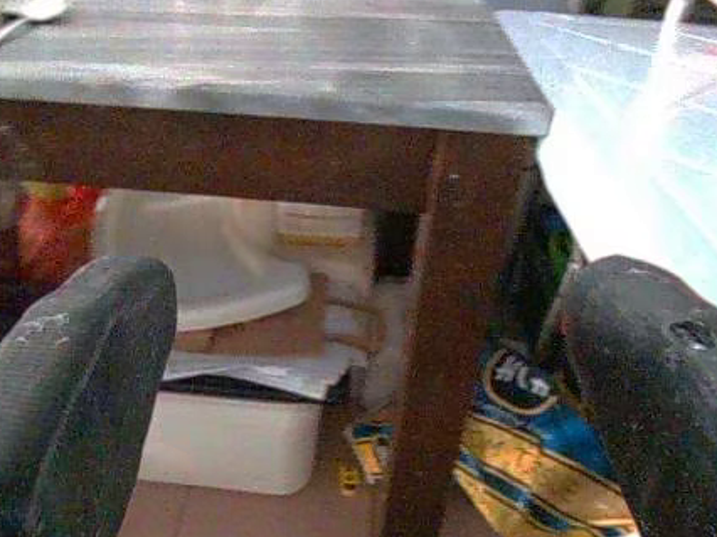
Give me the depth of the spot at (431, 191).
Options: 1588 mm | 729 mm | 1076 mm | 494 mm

494 mm

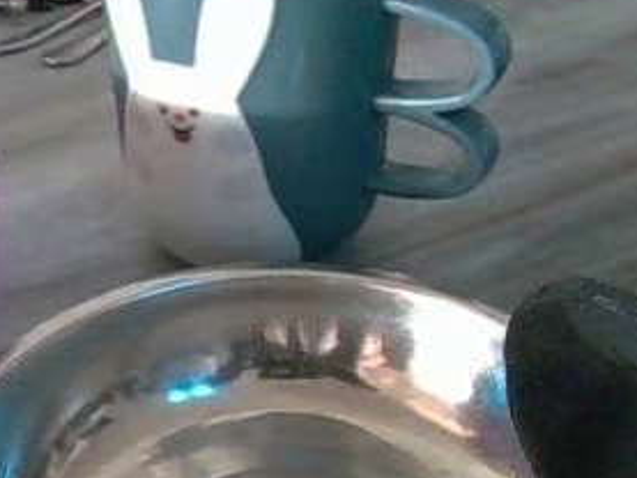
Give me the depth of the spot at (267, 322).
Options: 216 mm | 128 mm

216 mm

